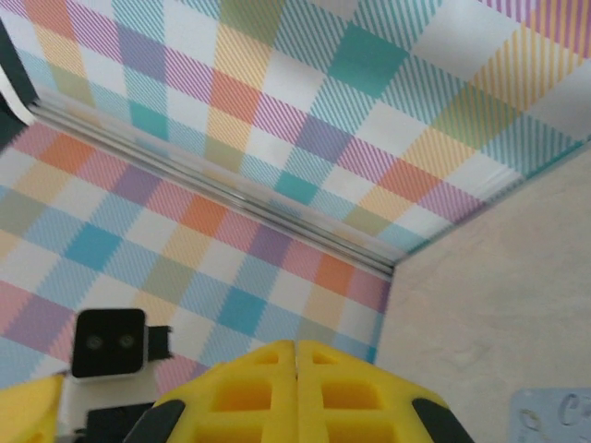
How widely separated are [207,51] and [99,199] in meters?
0.446

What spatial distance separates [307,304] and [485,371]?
444 millimetres

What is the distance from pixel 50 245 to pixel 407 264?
0.768 meters

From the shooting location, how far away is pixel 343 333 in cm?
84.3

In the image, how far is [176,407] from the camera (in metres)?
0.062

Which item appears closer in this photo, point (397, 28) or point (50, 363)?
point (397, 28)

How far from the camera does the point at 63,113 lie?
34.48 inches

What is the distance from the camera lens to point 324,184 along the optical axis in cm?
76.4

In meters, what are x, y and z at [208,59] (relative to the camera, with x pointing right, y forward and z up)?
(-0.137, 0.597, 0.270)

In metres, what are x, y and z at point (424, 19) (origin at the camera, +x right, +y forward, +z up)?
(0.161, 0.434, 0.245)

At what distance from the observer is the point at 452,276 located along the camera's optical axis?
62.0 cm

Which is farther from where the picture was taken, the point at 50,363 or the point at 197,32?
the point at 50,363

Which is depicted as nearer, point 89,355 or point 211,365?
point 89,355

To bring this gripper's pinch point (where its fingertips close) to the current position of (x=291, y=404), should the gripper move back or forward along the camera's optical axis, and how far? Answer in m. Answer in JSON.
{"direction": "back", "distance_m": 0.030}

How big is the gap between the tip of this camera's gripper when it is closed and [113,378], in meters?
0.174

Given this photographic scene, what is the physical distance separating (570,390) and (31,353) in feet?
2.633

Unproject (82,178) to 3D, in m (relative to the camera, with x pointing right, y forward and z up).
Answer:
(-0.483, 0.835, 0.103)

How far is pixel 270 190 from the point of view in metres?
0.852

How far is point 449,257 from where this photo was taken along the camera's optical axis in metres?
0.659

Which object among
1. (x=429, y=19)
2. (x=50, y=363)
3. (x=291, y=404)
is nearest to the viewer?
(x=291, y=404)

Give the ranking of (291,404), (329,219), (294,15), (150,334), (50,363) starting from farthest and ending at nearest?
(329,219)
(50,363)
(294,15)
(150,334)
(291,404)

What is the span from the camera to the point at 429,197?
68.5cm

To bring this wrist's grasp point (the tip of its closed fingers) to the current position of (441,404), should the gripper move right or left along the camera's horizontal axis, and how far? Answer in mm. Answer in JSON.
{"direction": "right", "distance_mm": 24}

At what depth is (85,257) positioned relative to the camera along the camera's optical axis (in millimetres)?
763

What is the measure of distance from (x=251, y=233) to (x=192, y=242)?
142 mm

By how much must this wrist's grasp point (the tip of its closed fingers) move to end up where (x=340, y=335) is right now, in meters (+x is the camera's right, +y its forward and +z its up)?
(0.112, 0.745, -0.226)

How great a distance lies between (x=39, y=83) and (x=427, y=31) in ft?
2.777
